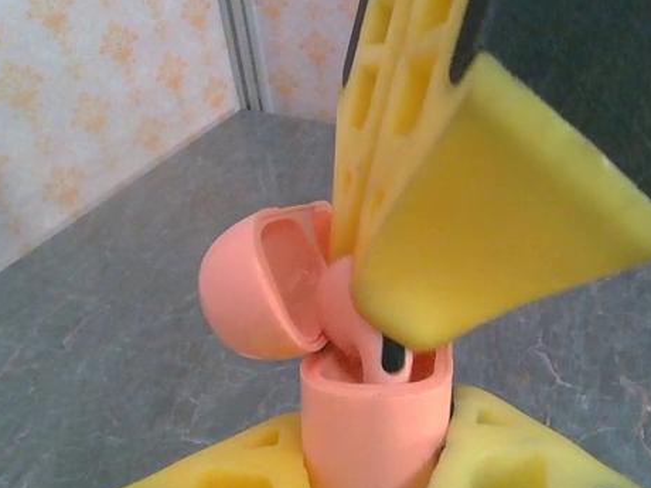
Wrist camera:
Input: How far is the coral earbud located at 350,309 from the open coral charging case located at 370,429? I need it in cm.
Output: 1.6 cm
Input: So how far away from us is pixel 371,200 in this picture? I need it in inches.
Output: 3.0 in
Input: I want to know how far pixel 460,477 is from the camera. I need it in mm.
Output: 65 mm
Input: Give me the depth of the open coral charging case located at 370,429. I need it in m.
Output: 0.070 m
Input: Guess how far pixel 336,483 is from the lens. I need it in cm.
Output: 7.3 cm
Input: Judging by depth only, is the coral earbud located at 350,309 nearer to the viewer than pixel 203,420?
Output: Yes
